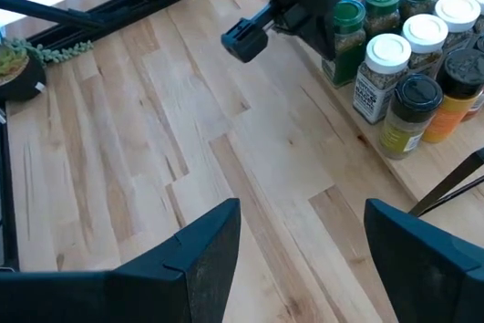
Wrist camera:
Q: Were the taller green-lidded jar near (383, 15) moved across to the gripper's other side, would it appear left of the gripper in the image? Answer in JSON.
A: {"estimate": "yes"}
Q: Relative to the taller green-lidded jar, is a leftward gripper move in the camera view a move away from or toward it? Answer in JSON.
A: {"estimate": "away from"}
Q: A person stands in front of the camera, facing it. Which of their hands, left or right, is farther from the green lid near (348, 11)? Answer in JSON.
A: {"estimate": "right"}
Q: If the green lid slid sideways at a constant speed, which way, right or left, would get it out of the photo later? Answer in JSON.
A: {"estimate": "left"}
